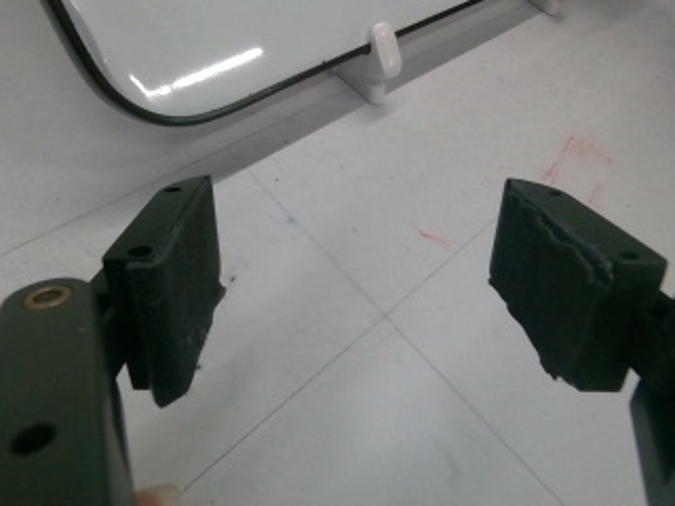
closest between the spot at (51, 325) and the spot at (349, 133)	The spot at (51, 325)
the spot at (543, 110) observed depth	24.6cm
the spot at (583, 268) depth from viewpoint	8.1cm
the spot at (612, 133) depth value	24.9cm
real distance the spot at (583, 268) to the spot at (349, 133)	14.2cm
